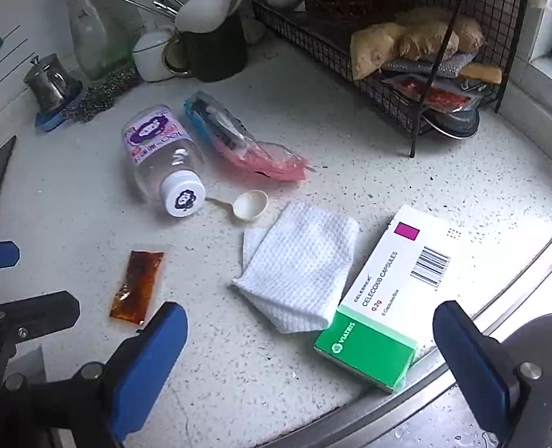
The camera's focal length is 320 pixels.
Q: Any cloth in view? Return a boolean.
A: true
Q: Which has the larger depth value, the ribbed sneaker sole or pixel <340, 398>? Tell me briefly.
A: I don't see any ribbed sneaker sole in this image.
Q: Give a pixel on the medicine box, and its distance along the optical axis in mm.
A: <391, 302>, 185 mm
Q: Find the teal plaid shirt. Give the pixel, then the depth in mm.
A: I can't answer that: there isn't a teal plaid shirt in the photo.
